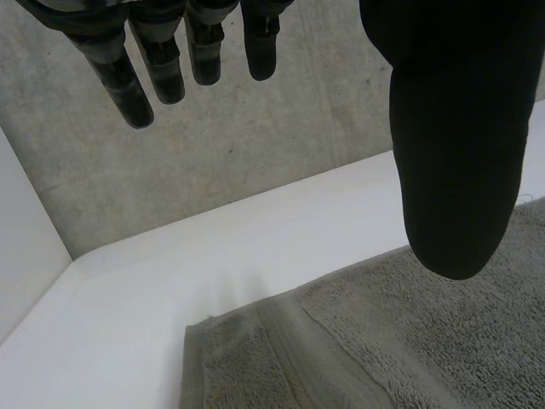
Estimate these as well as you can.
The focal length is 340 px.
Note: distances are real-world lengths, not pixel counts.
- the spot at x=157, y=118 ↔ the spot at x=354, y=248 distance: 42.7 centimeters
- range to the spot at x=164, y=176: 64.6 centimeters
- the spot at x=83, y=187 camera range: 62.1 centimeters
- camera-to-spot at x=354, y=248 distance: 42.9 centimeters
